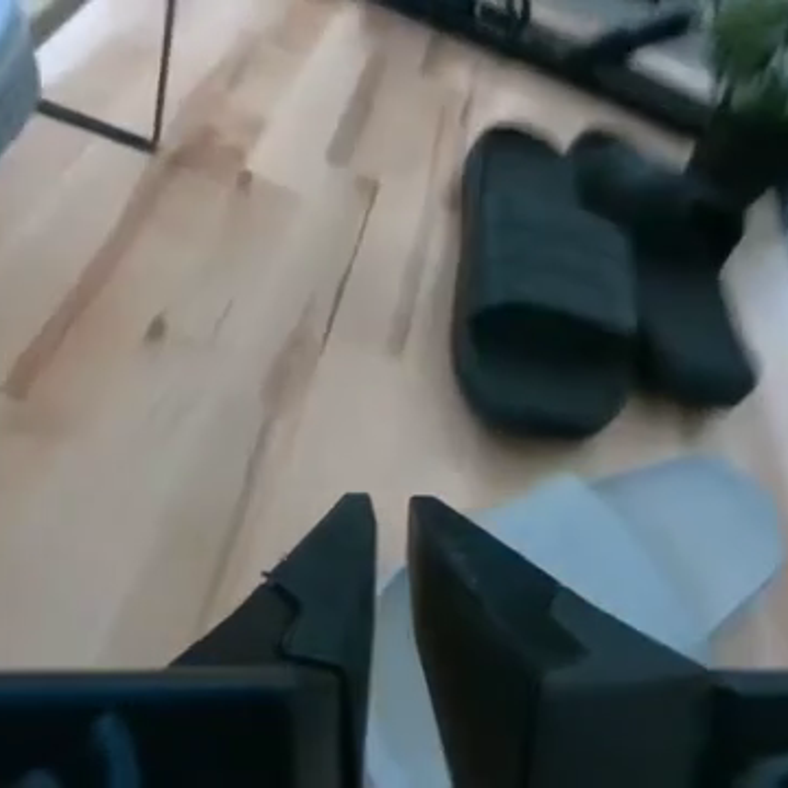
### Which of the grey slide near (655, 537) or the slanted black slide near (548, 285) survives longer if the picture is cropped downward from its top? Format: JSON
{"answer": "the grey slide"}

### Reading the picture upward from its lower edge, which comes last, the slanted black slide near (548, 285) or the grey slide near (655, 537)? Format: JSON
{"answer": "the slanted black slide"}

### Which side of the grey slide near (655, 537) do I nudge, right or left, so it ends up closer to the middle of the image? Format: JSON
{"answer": "right"}

